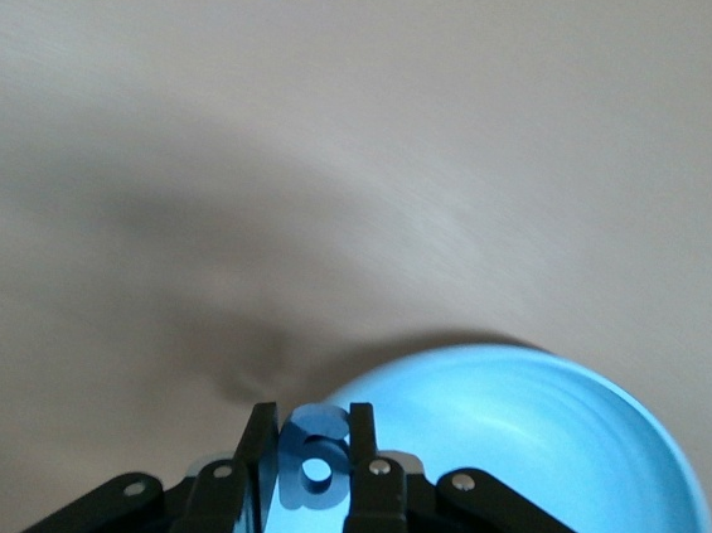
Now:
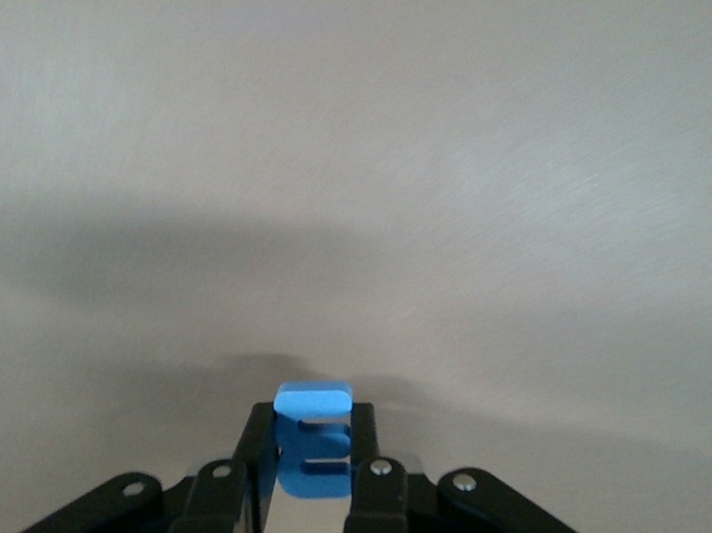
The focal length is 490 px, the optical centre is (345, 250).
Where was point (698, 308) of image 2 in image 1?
out of view
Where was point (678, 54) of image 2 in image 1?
[7, 163]
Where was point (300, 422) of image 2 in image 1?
moved
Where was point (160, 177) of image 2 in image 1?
out of view
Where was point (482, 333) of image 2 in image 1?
out of view
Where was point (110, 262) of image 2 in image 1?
out of view
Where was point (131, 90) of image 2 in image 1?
out of view
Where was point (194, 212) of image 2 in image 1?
out of view
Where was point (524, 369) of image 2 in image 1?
out of view
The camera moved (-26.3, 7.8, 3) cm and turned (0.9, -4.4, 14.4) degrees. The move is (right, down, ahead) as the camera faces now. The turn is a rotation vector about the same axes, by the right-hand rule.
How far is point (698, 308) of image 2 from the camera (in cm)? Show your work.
Match in image 1: out of view, so can't triangulate
Depth by eye: about 19.3 cm
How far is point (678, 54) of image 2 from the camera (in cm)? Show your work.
Match in image 1: (7, 163)
Lens distortion: small
Without the rotation = (7, 163) rotated by (-0.9, 4.4, -14.4) degrees = (51, 253)
Disparity in x = 51 - 678 = -627 px
Pixels from centre = 51 - 345 = -294 px
Depth = (focal length * move right - pixels from centre * move ahead) / disparity = (490 * (-26.3) - (-294) * 3) / (-627) = (-12887 - (-882)) / (-627) = -12005 / (-627) = 19.1 cm
